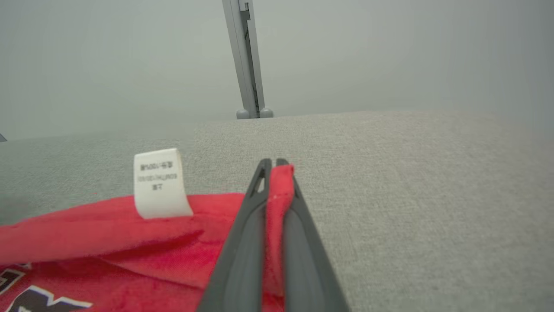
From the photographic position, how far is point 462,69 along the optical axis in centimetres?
51.7

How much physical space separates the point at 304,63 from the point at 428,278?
20.58 inches

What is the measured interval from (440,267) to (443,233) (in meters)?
0.029

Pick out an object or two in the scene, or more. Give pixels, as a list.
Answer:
- white care label (159,184)

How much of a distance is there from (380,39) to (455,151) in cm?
38.8

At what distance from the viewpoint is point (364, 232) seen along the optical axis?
159mm

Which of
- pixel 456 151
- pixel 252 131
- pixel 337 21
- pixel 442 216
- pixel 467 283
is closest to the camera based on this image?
pixel 467 283

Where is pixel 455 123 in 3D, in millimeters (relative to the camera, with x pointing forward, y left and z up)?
(276, -238, 41)

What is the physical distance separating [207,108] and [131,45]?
0.796 ft

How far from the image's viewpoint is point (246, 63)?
0.560 meters

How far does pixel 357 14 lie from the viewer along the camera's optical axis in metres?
0.475

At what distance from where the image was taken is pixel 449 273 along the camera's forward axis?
13.2 cm

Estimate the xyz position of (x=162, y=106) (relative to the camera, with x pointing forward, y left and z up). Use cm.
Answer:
(63.6, 34.3, 14.4)

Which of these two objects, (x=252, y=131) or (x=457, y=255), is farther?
(x=252, y=131)

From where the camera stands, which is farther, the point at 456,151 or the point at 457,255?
the point at 456,151

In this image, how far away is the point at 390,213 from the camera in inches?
6.68

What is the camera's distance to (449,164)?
21.0 centimetres

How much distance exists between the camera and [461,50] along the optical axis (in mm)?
493
